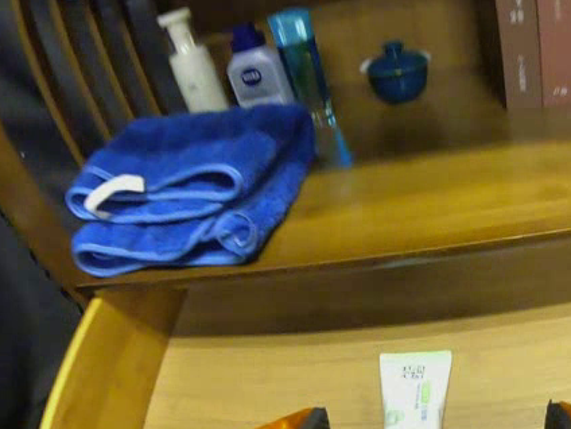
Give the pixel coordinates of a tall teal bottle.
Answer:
(303,74)

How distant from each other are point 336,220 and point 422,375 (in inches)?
5.45

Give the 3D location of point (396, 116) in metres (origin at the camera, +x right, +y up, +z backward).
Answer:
(0.103, 0.110, -0.411)

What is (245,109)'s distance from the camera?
0.38 m

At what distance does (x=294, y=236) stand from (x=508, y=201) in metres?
0.15

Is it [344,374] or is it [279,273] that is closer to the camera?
[279,273]

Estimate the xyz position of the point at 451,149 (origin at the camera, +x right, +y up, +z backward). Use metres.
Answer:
(0.130, 0.061, -0.331)

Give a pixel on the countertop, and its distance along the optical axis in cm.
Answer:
[508, 196], 26.0 cm

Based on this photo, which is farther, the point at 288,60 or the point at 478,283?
the point at 288,60

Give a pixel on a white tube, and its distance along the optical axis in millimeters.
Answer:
(414, 428), 246 millimeters

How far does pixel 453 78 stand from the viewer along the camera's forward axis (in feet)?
1.49

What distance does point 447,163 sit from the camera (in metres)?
0.32

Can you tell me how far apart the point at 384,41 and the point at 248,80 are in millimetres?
174

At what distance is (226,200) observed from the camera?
294 mm

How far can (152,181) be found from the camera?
12.80 inches

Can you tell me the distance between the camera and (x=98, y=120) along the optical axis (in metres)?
0.41

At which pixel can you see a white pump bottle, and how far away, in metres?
(193, 61), 0.430 metres

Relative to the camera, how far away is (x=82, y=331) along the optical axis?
323 millimetres

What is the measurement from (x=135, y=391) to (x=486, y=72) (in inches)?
20.38

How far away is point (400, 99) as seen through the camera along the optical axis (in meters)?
0.43

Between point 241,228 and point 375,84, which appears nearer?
point 241,228

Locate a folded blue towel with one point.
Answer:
(191,189)

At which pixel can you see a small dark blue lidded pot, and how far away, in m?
(396,72), 0.405 m
